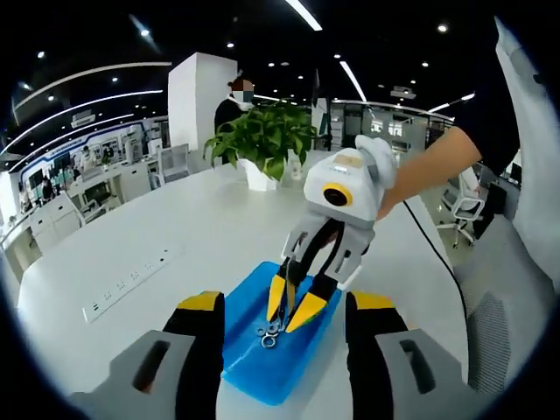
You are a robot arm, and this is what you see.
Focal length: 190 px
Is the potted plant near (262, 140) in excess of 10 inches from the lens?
Yes.

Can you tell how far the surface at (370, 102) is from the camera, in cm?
About 457.5 centimeters from the camera.

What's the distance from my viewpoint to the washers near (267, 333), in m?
The washers near (267, 333) sits about 0.200 meters away.

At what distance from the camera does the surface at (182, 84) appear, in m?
It's about 2.296 meters away.

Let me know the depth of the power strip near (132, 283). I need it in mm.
254 millimeters.

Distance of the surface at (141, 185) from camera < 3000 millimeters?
Yes.

